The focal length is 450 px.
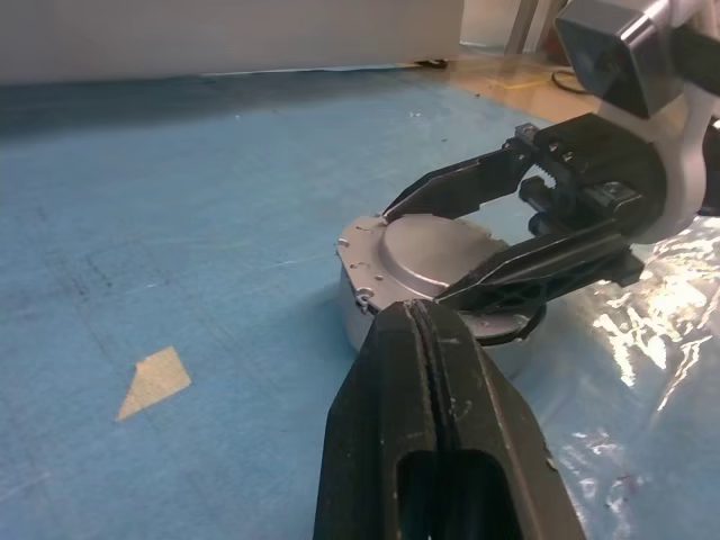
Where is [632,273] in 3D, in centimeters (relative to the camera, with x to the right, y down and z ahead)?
(10.7, 0.0, 17.3)

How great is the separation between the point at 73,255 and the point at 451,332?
22.6 cm

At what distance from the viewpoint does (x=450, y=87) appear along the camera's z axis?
0.663 m

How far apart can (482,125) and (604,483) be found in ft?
1.460

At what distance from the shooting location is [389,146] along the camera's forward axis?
1.390ft

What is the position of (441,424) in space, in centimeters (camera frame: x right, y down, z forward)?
(1.2, 2.1, 6.3)

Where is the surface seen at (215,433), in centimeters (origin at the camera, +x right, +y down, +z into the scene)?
(-5.3, 5.9, 16.2)

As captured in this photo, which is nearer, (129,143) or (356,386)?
(356,386)

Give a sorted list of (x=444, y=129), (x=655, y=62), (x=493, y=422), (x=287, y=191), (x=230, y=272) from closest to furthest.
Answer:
(x=493, y=422) < (x=655, y=62) < (x=230, y=272) < (x=287, y=191) < (x=444, y=129)

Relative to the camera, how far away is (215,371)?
0.604 feet

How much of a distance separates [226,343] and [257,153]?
8.53 inches

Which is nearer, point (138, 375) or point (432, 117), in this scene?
point (138, 375)

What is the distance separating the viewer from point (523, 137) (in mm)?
199

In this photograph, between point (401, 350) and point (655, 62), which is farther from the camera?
point (655, 62)

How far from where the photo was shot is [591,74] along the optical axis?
0.162 m

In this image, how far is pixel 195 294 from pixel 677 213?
0.217m

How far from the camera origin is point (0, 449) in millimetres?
147

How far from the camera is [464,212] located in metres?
0.223

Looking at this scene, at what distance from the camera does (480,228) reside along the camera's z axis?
0.211 metres

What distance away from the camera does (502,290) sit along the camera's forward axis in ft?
0.530

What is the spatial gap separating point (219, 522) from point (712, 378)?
241mm

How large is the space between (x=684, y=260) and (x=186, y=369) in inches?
13.43

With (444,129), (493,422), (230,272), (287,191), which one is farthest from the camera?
(444,129)
